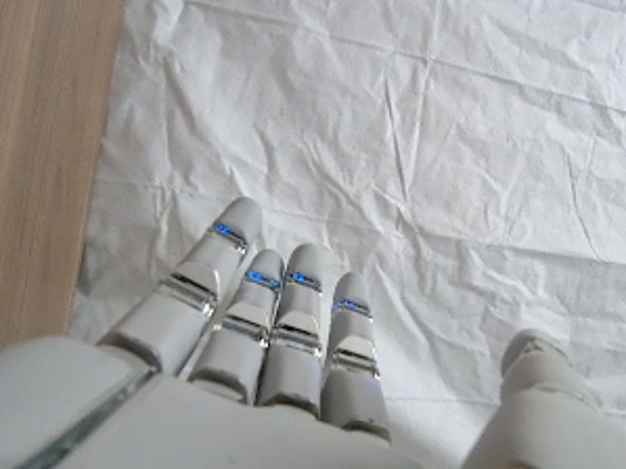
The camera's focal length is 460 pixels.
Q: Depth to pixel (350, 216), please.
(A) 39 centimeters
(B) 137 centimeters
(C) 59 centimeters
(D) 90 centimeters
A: C
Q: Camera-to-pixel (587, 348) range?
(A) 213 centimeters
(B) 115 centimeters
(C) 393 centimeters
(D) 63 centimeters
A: D
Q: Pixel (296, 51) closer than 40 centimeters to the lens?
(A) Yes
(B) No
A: B
